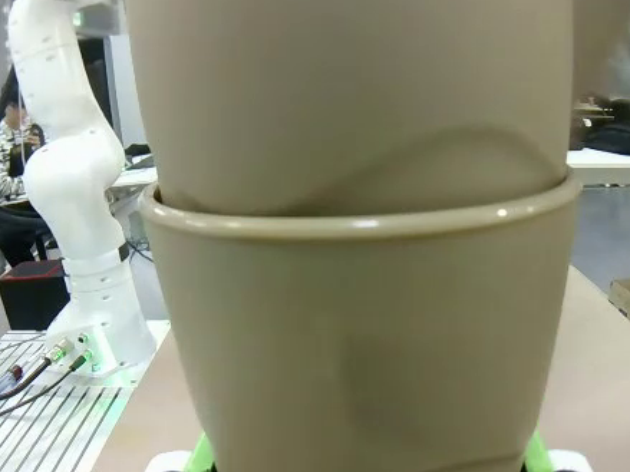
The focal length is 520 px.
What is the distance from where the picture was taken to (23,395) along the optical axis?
0.773 metres

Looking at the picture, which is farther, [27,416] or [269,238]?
[27,416]

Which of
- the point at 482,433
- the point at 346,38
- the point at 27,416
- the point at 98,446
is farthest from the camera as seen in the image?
the point at 27,416

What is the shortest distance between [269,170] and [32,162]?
29.48 inches

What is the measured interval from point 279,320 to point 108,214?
81.1cm

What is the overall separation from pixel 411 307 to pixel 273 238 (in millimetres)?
19

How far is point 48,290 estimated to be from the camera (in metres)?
2.119

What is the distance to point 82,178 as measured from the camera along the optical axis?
720 millimetres

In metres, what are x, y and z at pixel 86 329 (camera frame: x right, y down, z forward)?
(-0.392, 0.156, 0.816)

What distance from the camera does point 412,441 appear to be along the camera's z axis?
73mm

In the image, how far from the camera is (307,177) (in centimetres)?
6.2

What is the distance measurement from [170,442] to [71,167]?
446mm

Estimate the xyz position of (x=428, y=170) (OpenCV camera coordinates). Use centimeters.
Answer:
(1.4, -0.8, 6.1)

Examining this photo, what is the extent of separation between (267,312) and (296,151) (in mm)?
21

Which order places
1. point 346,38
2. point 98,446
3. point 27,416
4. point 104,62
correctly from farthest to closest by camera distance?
point 104,62 → point 27,416 → point 98,446 → point 346,38

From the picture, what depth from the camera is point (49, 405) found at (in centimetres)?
75.1

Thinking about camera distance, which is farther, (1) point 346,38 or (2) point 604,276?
(2) point 604,276

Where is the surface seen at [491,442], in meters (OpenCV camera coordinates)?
(0.029, 0.034, 0.078)

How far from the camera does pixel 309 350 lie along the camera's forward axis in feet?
0.223

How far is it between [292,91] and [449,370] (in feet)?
0.140

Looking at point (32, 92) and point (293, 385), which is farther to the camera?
point (32, 92)

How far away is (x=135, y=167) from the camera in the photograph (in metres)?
2.963

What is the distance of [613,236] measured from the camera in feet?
12.190
